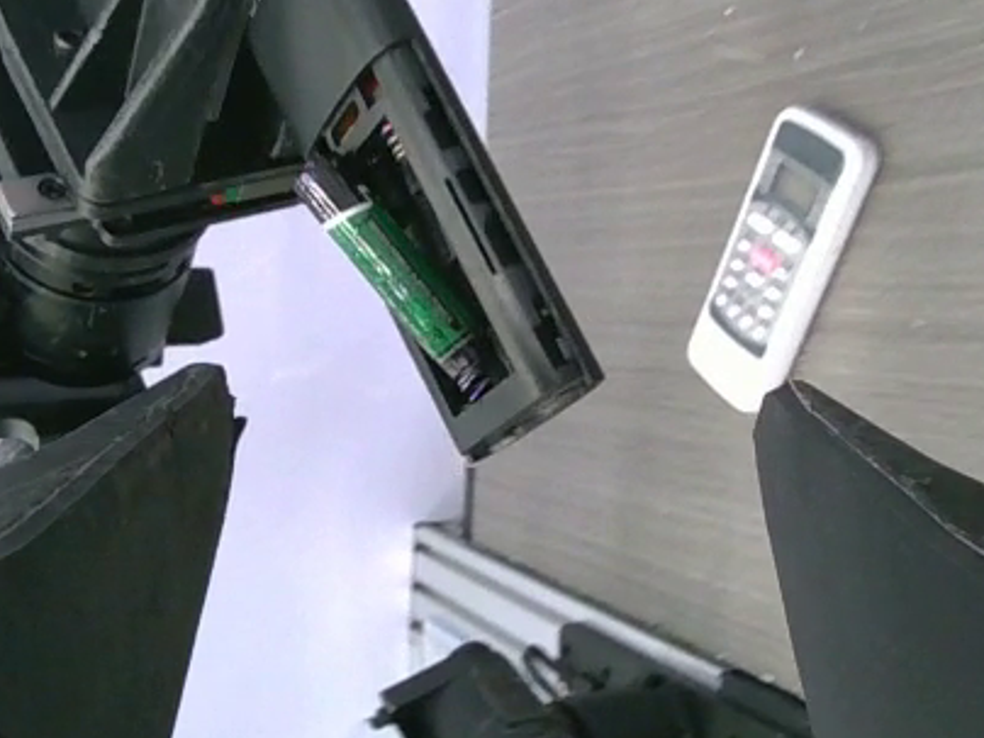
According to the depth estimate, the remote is 0.44 meters from the camera.
